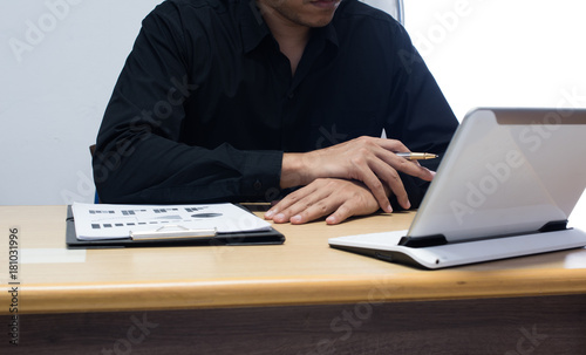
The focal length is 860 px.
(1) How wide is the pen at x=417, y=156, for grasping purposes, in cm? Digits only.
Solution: 1
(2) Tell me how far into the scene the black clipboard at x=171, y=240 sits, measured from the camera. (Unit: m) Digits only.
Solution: 0.88
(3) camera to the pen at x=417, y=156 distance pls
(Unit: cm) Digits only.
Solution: 109
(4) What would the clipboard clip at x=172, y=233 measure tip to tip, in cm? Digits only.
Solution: 9
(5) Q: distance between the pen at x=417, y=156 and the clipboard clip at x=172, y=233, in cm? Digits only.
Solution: 36
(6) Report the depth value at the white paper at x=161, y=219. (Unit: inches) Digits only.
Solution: 37
